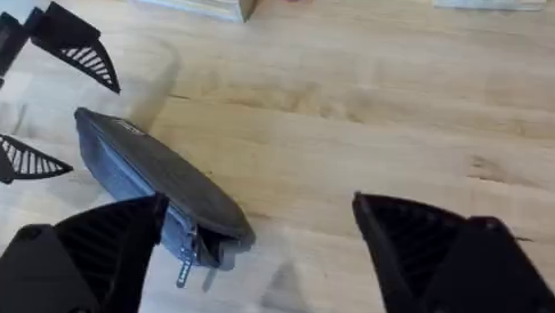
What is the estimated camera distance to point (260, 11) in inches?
22.44

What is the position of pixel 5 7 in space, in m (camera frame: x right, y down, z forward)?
(-0.416, -0.228, 0.623)

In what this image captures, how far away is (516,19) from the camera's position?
1.729ft

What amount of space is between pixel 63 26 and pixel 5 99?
253 millimetres

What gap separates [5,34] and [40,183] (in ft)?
0.720

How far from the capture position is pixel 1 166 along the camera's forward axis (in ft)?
1.157

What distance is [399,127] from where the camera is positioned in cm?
49.0

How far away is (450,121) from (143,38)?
41.1cm

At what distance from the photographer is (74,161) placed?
51.9 cm

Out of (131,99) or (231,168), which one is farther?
(131,99)

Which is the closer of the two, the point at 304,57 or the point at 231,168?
the point at 231,168

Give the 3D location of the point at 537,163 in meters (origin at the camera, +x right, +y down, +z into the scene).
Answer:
(0.276, 0.008, 0.459)

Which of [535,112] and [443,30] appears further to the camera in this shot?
[443,30]

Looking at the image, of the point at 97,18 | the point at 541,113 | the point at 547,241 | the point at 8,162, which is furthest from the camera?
the point at 97,18

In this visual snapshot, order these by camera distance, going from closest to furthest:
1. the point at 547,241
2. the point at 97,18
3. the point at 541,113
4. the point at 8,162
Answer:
1. the point at 8,162
2. the point at 547,241
3. the point at 541,113
4. the point at 97,18

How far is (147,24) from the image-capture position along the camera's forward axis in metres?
0.583

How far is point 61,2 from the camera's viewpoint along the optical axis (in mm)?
614

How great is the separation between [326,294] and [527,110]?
30.3cm

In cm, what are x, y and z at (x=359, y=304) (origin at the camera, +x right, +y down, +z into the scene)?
(8.3, 15.1, 42.7)

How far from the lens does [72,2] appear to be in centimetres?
61.1

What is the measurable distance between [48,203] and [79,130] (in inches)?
4.75

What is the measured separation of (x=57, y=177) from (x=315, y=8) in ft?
1.309

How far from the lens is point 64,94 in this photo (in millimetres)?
556
